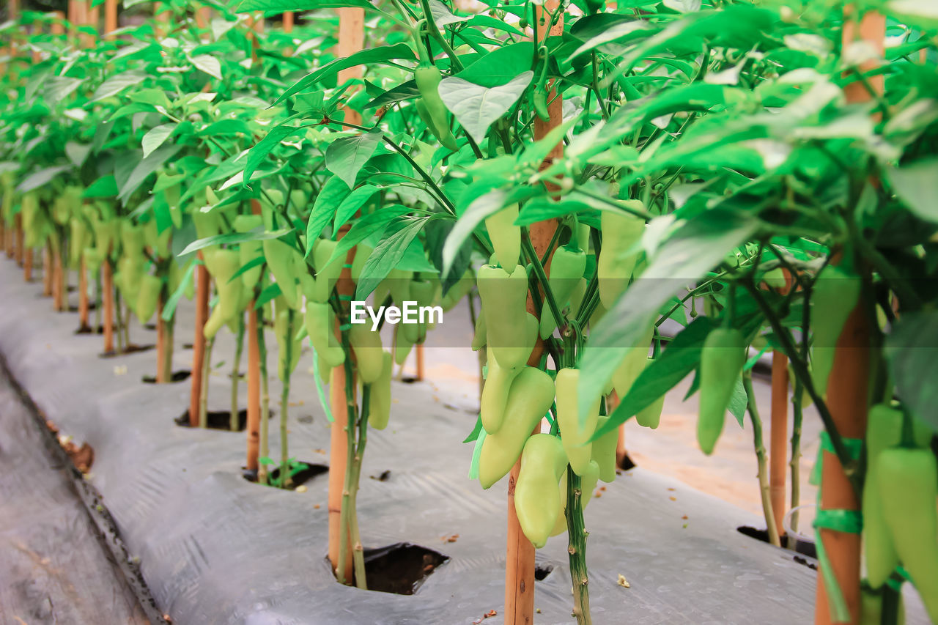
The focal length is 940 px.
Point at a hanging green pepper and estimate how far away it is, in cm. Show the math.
Position in the image: (829, 318)
Edges: (818, 393), (840, 267)
Size in pixels = √((840 - 818)² + (393 - 267)²) = 128 px
Actual size ≈ 9.0 cm
Distance from the camera = focal length · actual size / size in pixels = 940 · 9.0 / 128 = 66.1 cm
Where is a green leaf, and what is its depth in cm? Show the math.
Position in the image: (656, 290)
Edges: (578, 403), (730, 211)
Size in pixels = √((730 - 578)² + (403 - 211)²) = 245 px
Actual size ≈ 15.7 cm
Distance from the camera = focal length · actual size / size in pixels = 940 · 15.7 / 245 = 60.2 cm
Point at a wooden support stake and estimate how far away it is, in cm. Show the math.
Position in the image: (847, 381)
Edges: (828, 620), (866, 15)
Size in pixels = √((866 - 828)² + (620 - 15)²) = 606 px
Actual size ≈ 43.7 cm
Distance from the camera = focal length · actual size / size in pixels = 940 · 43.7 / 606 = 67.8 cm
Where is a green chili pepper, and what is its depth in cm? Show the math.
Position in the image: (873, 494)
Edges: (874, 587), (887, 405)
Size in pixels = √((887 - 874)² + (587 - 405)²) = 182 px
Actual size ≈ 12.3 cm
Distance from the camera = focal length · actual size / size in pixels = 940 · 12.3 / 182 = 63.5 cm
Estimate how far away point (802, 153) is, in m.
0.591
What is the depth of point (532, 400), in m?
0.853
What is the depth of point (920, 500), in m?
0.592
